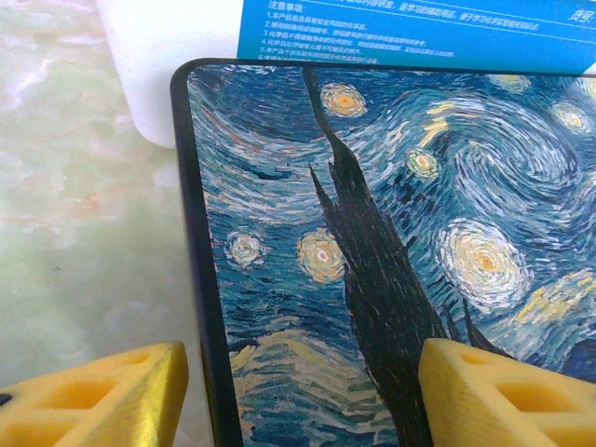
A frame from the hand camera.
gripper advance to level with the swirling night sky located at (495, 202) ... 47mm
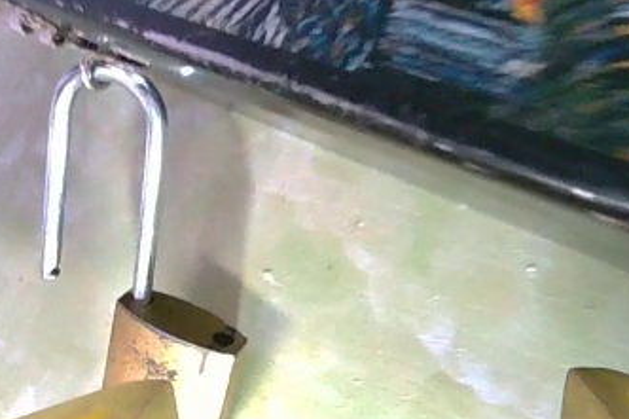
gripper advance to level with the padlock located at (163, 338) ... 55mm
